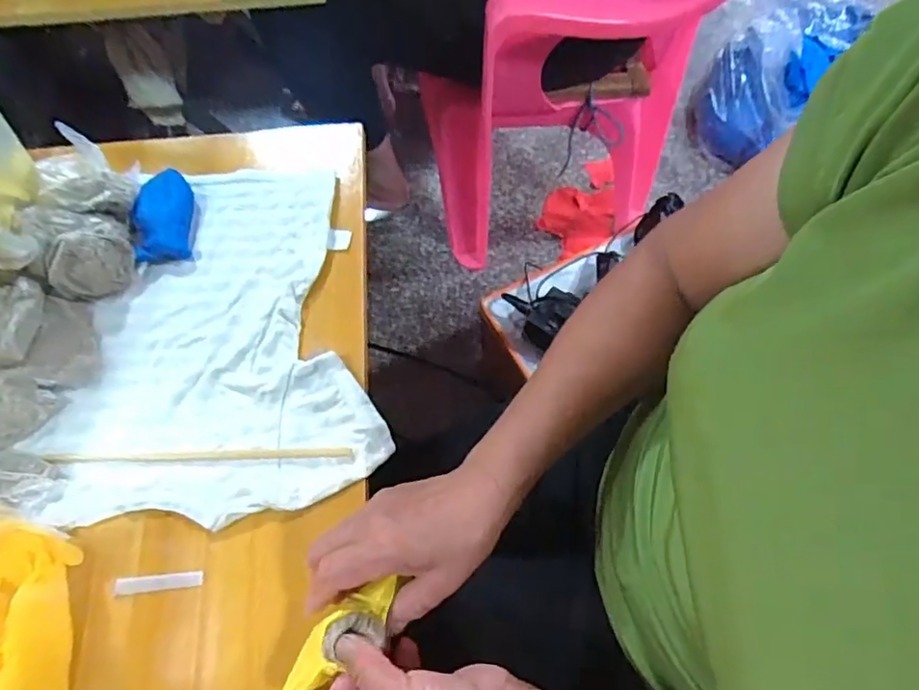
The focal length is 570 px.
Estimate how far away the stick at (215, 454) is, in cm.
42.5
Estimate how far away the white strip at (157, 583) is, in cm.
39.5
